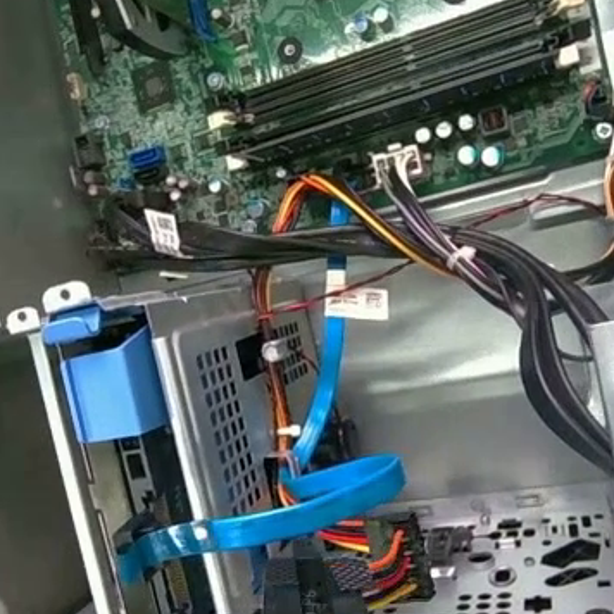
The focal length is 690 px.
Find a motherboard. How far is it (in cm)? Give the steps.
Location: (250, 47)
Opposite edges: (66, 68), (602, 68)
Size in pixels = 602 - 66 = 536 px
True size ≈ 25.5 cm
Distance = focal length * true size / size in pixels = 690 * 25.5 / 536 = 32.8 cm
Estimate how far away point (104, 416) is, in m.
0.20
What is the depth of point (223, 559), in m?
0.21
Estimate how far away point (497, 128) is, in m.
0.28
